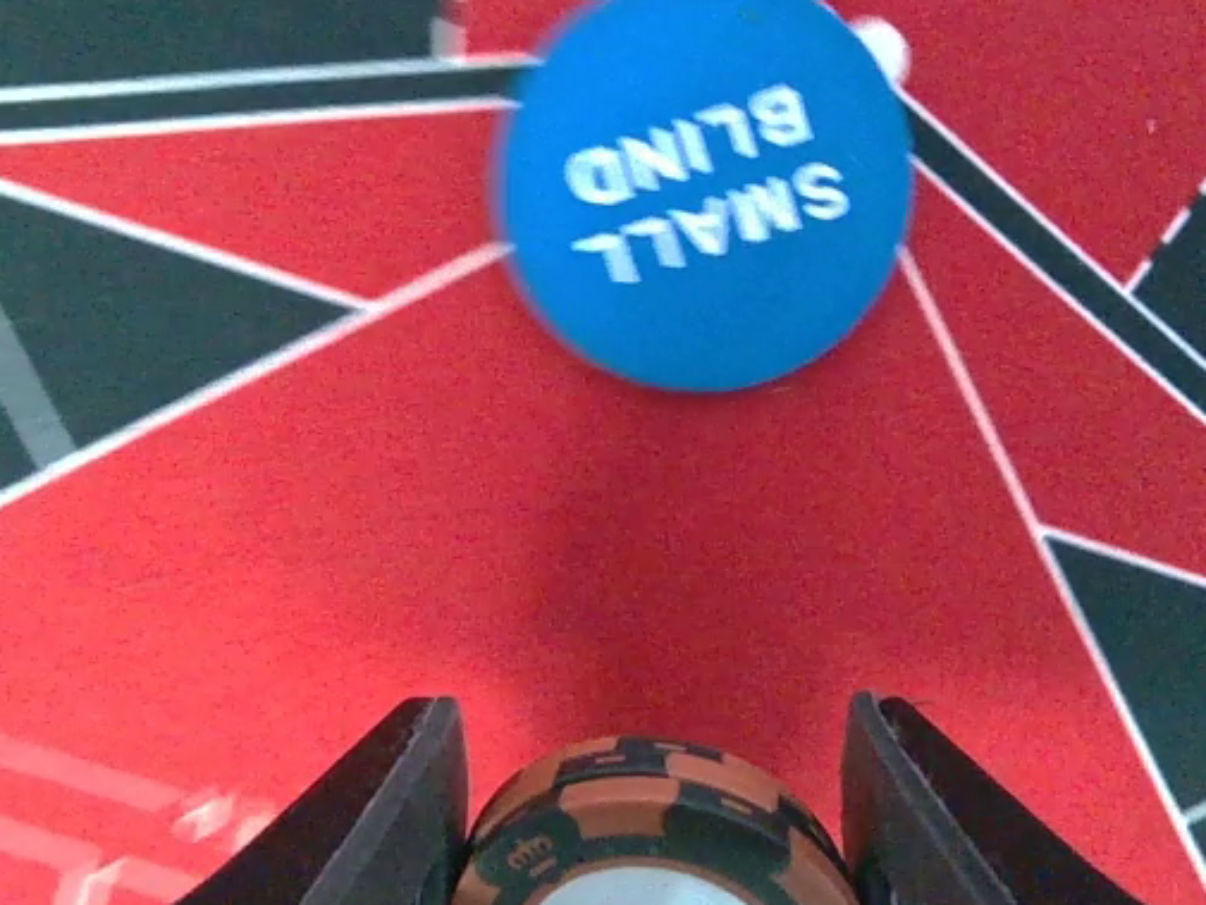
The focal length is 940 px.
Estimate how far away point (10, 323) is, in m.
0.11
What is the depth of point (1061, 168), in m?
0.11
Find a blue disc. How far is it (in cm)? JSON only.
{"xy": [708, 177], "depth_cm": 10.8}
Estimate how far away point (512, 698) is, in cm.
11.5
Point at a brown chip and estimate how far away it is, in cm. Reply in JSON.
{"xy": [655, 889], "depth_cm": 8.0}
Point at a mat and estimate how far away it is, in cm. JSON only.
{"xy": [478, 536], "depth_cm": 11.4}
